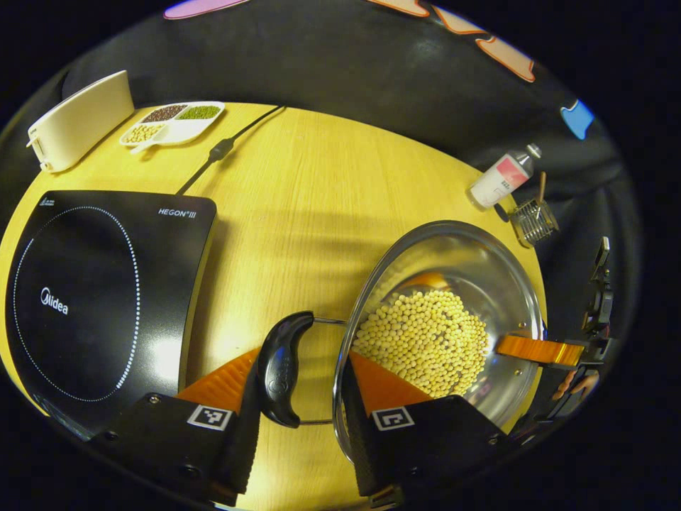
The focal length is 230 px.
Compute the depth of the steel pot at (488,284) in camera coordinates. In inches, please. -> 8.5 in.
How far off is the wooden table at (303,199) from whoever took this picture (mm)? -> 232 mm.
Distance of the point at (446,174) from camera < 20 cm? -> No.
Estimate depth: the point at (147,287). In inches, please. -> 4.1 in.
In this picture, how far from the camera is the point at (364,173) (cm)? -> 28.2 cm.
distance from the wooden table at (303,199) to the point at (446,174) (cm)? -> 29.6 cm.
